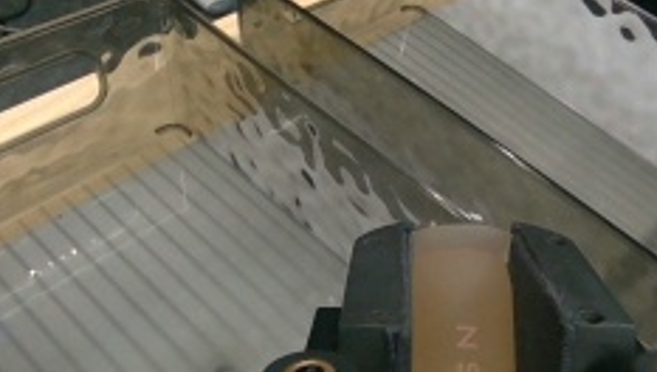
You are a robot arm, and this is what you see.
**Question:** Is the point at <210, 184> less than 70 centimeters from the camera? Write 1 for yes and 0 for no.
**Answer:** 1

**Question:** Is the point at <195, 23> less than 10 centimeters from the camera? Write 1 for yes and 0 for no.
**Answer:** 0

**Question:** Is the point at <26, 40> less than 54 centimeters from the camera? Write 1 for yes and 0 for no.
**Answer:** 1

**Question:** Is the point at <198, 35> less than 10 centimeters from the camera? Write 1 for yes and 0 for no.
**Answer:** 0

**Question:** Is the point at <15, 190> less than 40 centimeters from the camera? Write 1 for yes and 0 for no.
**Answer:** 1

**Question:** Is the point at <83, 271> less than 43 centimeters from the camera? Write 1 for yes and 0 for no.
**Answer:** 1

